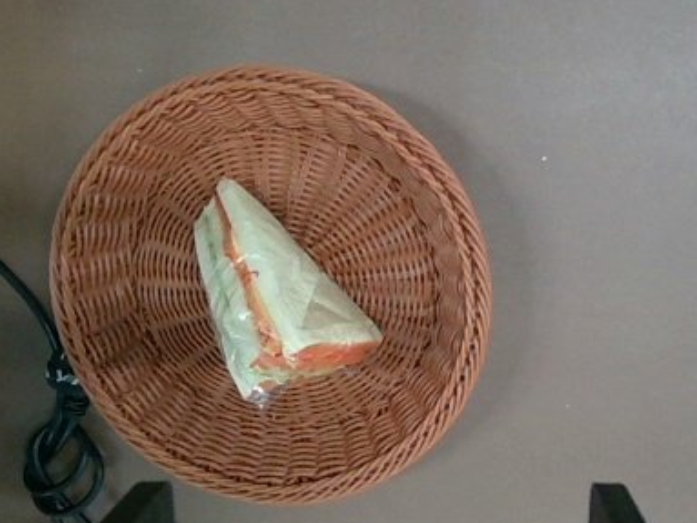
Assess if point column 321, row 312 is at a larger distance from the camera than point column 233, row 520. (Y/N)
N.

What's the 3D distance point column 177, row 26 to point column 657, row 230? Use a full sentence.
The distance from point column 177, row 26 to point column 657, row 230 is 14.1 inches.

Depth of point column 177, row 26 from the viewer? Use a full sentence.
The camera is separated from point column 177, row 26 by 19.7 inches.

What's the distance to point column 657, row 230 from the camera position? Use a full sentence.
The camera is separated from point column 657, row 230 by 18.2 inches.

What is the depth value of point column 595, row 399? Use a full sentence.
From the viewpoint of this photo, point column 595, row 399 is 19.5 inches away.

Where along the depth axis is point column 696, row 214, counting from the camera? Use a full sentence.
The depth of point column 696, row 214 is 17.9 inches.

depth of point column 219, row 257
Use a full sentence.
Point column 219, row 257 has a depth from the camera of 17.9 inches.

